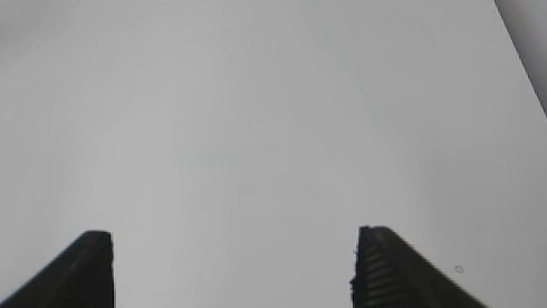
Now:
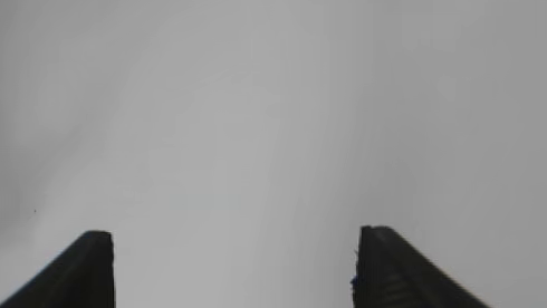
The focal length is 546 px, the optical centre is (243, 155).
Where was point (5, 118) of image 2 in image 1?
out of view
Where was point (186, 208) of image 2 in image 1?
[121, 66]
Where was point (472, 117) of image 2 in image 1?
[359, 8]
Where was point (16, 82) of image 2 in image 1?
out of view
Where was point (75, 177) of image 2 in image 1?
[9, 50]
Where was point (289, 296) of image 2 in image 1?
[223, 124]
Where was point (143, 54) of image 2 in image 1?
out of view
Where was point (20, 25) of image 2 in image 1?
out of view
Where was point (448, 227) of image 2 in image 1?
[353, 73]
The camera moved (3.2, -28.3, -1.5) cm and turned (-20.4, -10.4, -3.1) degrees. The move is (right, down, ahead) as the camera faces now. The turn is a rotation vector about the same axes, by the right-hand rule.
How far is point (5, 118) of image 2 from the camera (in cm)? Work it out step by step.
Same point in image 1: out of view, so can't triangulate
Estimated depth ≈ 47.7 cm
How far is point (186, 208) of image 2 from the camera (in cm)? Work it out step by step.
Same point in image 1: (121, 66)
Lens distortion: small
Without the rotation = (121, 66) rotated by (20.4, 10.4, 3.1) degrees = (225, -156)
Disparity in y = -156 − 208 = -364 px
Pixels from centre = -156 − 155 = -311 px
Depth = (focal length × move down − pixels from centre × move ahead) / disparity = (546 × (-28.3) − (-311) × (-1.5)) / (-364) = (-15451.8 − 466.5) / (-364) = -15918.3 / (-364) = 43.7 cm
